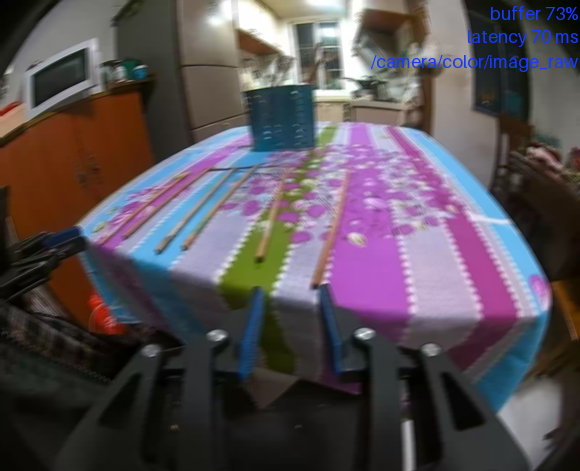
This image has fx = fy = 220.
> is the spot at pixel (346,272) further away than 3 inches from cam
yes
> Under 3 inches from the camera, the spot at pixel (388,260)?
no
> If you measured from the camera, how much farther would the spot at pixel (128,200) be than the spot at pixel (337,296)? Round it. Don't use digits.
eight inches
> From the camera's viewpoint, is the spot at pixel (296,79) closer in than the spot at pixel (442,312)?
no
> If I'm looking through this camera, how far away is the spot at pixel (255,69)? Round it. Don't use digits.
one hundred two inches
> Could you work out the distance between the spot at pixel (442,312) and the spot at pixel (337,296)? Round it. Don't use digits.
three inches
